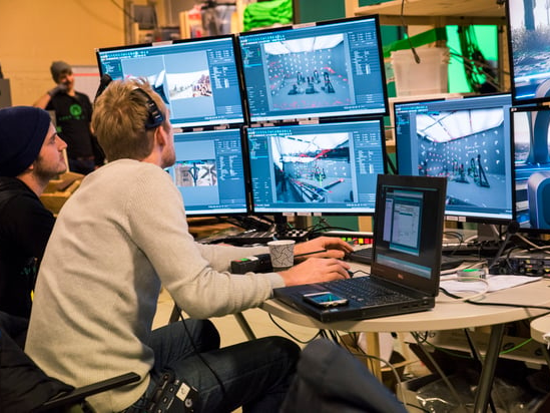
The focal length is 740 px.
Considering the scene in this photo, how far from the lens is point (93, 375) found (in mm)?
1748

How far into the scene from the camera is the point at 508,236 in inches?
84.8

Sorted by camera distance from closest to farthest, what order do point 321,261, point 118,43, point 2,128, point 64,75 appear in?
point 321,261
point 2,128
point 64,75
point 118,43

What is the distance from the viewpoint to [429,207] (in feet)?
6.00

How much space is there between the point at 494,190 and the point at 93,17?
26.9 feet

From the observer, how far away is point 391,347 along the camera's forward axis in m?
3.20

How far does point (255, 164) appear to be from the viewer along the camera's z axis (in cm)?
295

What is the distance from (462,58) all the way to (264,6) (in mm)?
2308

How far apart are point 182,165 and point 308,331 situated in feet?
4.61

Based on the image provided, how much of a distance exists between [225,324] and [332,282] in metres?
2.39

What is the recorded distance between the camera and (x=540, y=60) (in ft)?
7.20

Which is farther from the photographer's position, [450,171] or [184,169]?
[184,169]

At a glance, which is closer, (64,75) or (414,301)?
(414,301)

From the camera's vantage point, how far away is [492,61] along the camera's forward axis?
3813 millimetres

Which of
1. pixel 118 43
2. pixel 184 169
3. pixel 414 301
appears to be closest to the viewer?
pixel 414 301

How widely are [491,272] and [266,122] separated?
119 centimetres

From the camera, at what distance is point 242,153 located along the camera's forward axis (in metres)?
2.97

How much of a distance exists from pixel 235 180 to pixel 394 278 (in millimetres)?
1176

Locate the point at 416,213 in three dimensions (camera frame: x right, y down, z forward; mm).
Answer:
(358, 17, 1881)

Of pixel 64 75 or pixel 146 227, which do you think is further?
pixel 64 75

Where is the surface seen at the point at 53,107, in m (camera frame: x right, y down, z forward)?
(-2.24, -1.00, 7.51)

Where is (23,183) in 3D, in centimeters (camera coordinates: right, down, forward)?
(-84, -7, 247)

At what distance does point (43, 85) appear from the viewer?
9.10 metres
